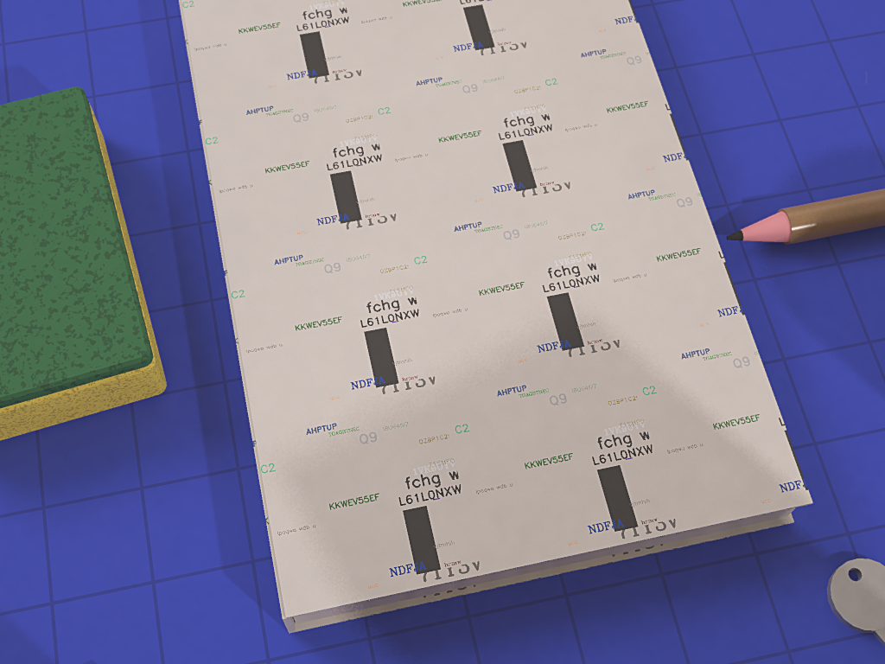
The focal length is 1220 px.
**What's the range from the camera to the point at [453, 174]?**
15.5 in

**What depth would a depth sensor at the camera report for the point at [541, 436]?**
14.0 in

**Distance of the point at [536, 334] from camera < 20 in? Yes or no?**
yes

